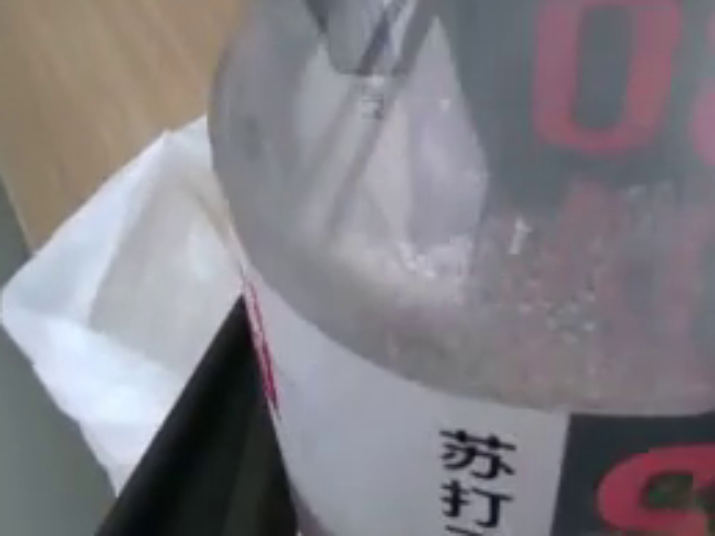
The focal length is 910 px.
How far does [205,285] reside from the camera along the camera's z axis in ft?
1.267

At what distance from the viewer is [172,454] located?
9.2 cm

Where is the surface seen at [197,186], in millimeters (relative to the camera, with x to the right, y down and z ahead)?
(-66, -34, 395)

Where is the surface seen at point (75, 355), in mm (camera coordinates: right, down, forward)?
(-98, 31, 330)

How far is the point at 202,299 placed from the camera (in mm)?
384

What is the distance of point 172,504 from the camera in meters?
0.088

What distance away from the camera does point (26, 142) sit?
1.864 ft

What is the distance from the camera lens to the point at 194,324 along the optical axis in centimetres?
37.7

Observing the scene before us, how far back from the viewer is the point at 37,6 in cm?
66.5

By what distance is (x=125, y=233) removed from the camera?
371mm

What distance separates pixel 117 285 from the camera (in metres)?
0.362

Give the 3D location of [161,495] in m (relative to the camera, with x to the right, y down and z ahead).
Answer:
(-0.019, 0.022, 0.088)
